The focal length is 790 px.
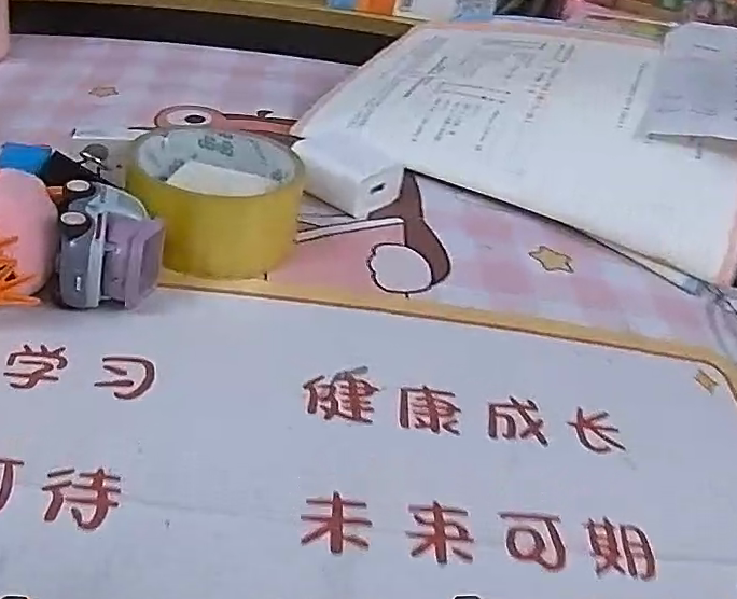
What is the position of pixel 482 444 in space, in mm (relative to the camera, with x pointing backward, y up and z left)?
(-321, -57, -47)

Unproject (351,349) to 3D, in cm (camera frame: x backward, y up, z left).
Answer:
(-35.6, -2.2, 0.7)

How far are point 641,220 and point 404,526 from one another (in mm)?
278

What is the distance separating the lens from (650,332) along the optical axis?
41.9cm

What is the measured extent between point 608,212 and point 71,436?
33.9 centimetres

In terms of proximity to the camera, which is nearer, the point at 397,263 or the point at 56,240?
the point at 56,240

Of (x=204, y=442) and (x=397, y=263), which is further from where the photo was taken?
(x=397, y=263)

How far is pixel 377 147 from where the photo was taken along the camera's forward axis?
1.689 ft

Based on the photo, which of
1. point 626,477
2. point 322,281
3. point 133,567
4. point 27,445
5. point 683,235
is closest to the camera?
point 133,567

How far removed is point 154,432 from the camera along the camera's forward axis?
0.292 metres

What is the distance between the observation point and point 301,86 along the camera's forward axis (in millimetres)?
615

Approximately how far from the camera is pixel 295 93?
603 millimetres

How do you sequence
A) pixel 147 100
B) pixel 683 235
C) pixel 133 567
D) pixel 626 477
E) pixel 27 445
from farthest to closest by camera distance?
pixel 147 100, pixel 683 235, pixel 626 477, pixel 27 445, pixel 133 567

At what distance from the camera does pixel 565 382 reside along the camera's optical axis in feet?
1.201

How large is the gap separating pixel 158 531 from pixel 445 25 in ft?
1.711

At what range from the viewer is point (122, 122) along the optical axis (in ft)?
1.681

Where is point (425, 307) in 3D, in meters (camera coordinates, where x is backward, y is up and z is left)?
(-0.392, -0.004, -0.028)

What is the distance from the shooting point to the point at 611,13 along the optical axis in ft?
2.283

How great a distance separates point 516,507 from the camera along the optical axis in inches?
11.69

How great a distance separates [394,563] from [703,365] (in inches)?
8.98

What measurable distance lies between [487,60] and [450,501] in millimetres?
379

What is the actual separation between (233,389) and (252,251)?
0.085m
